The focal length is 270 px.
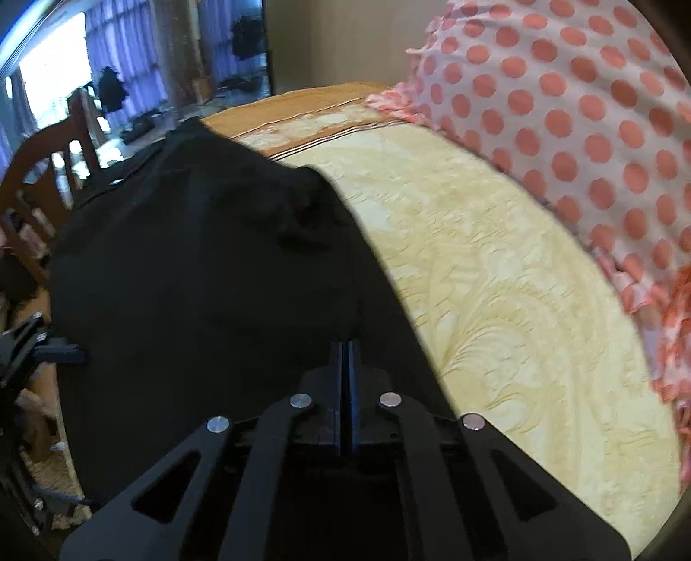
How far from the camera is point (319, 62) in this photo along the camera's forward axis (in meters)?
0.58

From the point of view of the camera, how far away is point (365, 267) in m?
0.14

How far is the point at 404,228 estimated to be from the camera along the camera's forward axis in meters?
0.17

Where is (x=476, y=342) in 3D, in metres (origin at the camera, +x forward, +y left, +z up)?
(0.128, -0.070, -0.033)

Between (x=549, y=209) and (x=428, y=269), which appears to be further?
(x=549, y=209)

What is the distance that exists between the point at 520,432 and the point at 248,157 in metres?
0.27

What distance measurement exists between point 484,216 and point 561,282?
0.08m

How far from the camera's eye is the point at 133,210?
0.539 feet

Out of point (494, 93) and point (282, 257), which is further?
point (494, 93)

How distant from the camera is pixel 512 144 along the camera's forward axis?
207mm

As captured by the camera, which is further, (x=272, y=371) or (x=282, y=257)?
(x=282, y=257)

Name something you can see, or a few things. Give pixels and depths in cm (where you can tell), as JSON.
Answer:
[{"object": "wooden chair", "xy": [39, 172]}, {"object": "cushion", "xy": [563, 124]}, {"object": "pants", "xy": [194, 281], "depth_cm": 12.8}]

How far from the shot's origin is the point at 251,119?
0.30 meters

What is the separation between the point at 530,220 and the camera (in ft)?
0.62

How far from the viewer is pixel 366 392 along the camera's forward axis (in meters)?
0.08

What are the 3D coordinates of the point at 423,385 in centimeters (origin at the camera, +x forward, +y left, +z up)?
(10.2, -3.3, -4.4)

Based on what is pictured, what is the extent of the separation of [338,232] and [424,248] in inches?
2.28

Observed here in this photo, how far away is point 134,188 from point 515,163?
376 mm
